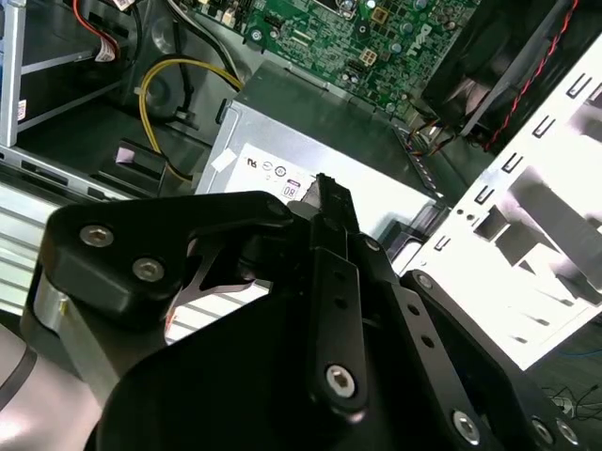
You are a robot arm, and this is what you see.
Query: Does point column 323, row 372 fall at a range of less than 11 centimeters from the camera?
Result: yes
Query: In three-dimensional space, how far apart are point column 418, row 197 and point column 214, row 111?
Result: ~22.0 centimeters
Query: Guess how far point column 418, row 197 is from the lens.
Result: ~22.5 centimeters
